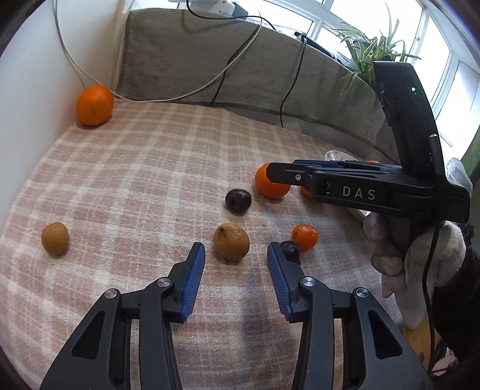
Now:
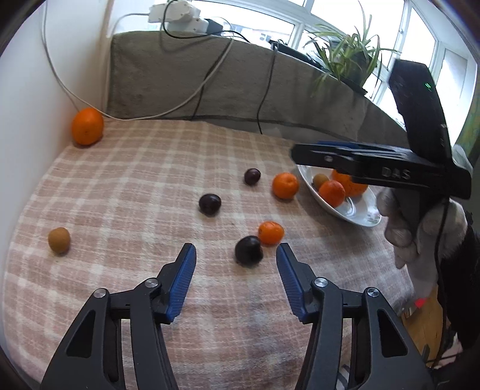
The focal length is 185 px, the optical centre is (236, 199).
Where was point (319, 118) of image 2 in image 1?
[340, 117]
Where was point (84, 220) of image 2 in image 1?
[86, 214]
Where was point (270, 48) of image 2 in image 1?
[297, 39]
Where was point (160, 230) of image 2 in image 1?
[181, 230]
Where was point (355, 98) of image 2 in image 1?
[376, 100]
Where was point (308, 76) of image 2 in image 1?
[334, 72]
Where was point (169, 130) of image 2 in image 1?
[187, 115]
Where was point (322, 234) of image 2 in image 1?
[348, 239]
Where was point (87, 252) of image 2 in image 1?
[89, 255]
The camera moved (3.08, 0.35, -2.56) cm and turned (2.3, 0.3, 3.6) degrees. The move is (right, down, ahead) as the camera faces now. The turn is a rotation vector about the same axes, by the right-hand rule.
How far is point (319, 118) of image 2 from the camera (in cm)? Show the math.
Match in image 1: (340, 117)
Lens distortion: too large to triangulate
Depth by eye ≈ 40.7 cm
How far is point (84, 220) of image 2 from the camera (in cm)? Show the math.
Match in image 1: (86, 214)
Lens distortion: too large to triangulate
Depth by eye ≈ 14.6 cm
